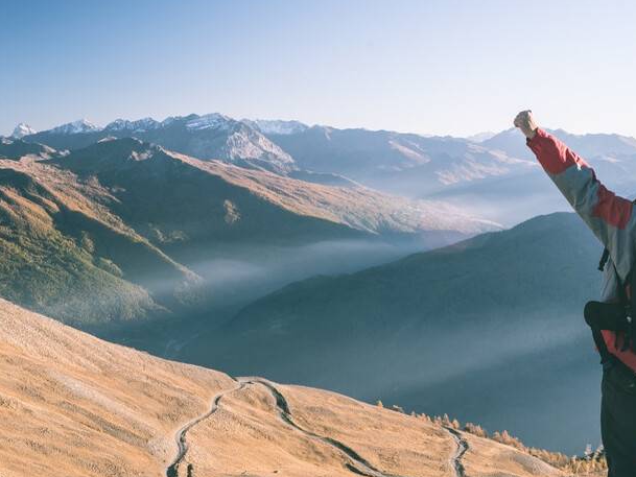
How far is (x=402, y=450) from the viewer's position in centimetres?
7023

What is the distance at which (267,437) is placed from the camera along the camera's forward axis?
63.9 meters

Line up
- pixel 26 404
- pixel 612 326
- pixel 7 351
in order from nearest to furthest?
pixel 612 326 < pixel 26 404 < pixel 7 351

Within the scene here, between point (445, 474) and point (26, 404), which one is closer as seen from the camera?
point (26, 404)

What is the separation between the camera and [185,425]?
58063 mm

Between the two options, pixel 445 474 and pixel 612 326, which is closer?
pixel 612 326

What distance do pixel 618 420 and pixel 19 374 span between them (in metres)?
56.0

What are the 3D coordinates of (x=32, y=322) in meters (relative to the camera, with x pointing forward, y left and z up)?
(69.80, 34.11, -10.16)

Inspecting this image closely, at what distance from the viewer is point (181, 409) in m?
62.5

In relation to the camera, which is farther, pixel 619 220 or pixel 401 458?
pixel 401 458

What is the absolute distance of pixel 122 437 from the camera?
4806 cm

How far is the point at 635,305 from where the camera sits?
20.7 feet

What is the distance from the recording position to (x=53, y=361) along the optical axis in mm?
62176

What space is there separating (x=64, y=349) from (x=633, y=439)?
227 ft

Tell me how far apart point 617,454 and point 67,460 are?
3951 cm

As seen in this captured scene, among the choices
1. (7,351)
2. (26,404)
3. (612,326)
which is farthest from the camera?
(7,351)

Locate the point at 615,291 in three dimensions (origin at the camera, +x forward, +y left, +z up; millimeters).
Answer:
(6708, -3345, -618)

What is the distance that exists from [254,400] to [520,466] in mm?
34315

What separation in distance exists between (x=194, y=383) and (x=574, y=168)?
242ft

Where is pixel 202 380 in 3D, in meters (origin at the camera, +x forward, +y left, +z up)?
(77.53, 15.41, -19.03)

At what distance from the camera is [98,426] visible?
4837 cm

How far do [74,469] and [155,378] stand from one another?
3297cm

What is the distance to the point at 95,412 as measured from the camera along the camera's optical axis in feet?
166
